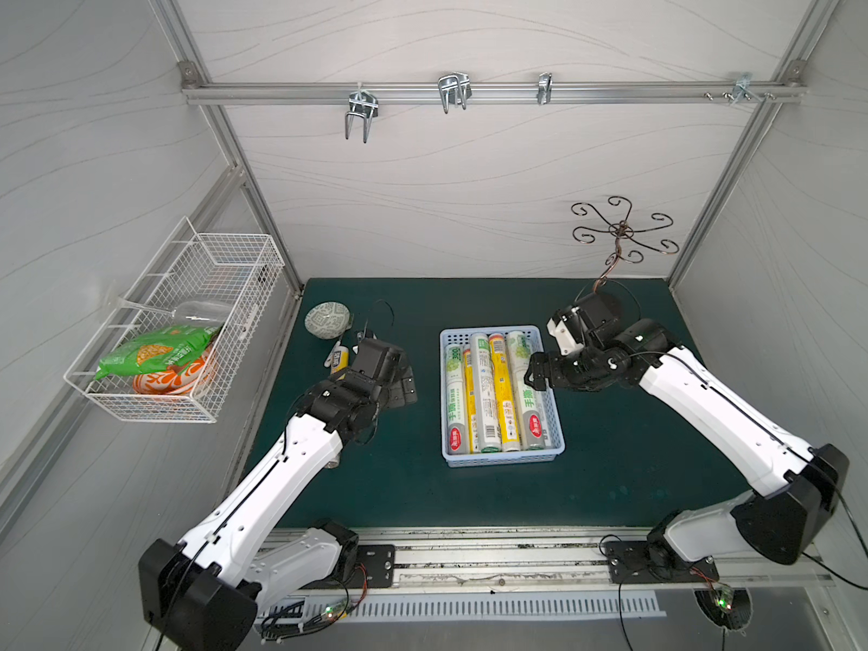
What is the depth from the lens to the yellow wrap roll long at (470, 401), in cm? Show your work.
Opposite edges: (466, 348), (473, 454)
Physical size ≈ 26.4 cm
Size in the image = √((473 - 466)² + (454 - 348)²) = 106 px
Focal length ≈ 400 px
Distance = focal length · physical size / size in the image = 400 · 26.4 / 106 = 99.6 cm
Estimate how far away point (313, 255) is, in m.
1.170
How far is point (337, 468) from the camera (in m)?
0.865
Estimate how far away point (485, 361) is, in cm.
95.8
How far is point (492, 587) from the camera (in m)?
0.730
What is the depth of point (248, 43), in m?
0.777
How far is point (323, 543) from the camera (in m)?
0.615
